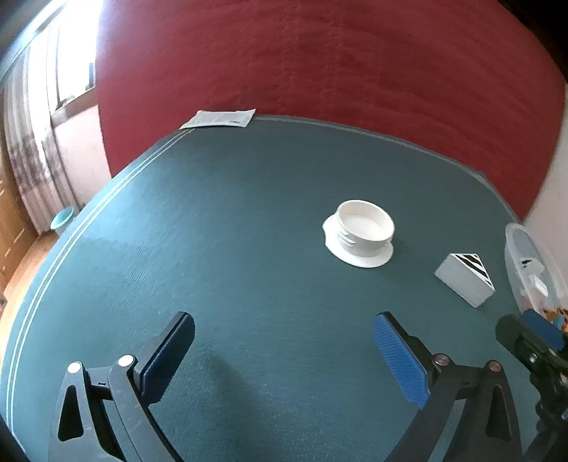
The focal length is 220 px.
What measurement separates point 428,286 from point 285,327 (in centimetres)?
12.5

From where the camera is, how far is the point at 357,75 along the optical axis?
0.364 meters

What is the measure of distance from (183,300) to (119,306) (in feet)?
0.184

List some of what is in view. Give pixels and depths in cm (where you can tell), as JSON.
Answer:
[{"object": "striped block", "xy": [465, 279], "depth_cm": 13.6}, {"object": "lid", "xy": [362, 233], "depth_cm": 16.7}, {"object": "small teal bowl", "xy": [62, 219]}, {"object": "white paper slip", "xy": [220, 119], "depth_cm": 38.5}]

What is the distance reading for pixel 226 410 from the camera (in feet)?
0.306

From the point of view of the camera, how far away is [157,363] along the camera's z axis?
0.217 ft

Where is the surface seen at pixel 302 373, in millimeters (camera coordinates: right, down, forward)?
(12, 72, 111)

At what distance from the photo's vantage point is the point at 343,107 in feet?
1.396

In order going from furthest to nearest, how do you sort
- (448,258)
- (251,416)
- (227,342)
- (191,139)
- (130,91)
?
(130,91) > (191,139) > (448,258) > (227,342) > (251,416)

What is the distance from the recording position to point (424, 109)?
37.9cm

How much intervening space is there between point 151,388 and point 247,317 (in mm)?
81

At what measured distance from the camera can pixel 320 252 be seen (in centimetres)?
17.2

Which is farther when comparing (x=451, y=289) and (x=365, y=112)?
(x=365, y=112)

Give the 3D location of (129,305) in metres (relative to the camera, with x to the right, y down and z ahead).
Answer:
(-0.114, 0.042, 0.129)

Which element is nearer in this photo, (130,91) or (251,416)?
(251,416)

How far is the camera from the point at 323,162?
28.0cm

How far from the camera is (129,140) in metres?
0.512

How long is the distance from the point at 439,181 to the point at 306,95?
0.344 metres
